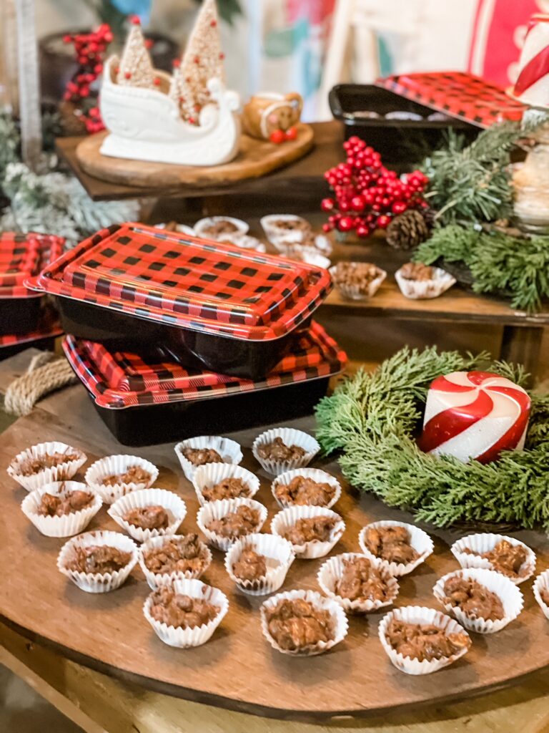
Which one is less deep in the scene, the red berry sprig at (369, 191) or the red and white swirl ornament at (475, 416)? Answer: The red and white swirl ornament
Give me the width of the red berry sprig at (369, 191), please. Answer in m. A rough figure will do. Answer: 0.10 meters
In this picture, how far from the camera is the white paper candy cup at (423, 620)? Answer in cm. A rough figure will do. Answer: 81 centimeters
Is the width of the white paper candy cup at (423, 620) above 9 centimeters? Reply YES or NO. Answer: NO
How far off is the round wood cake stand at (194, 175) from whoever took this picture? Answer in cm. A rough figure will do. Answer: 122 centimeters
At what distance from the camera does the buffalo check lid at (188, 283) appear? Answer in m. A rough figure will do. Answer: 0.94 meters
